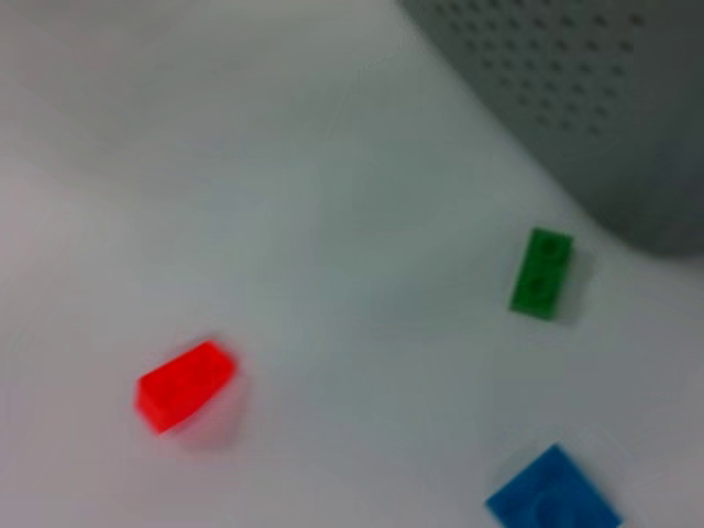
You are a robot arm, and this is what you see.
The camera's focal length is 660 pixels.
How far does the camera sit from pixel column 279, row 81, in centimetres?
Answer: 30.5 cm
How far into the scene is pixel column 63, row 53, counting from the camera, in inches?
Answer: 12.9 in
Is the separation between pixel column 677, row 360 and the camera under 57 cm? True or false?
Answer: True
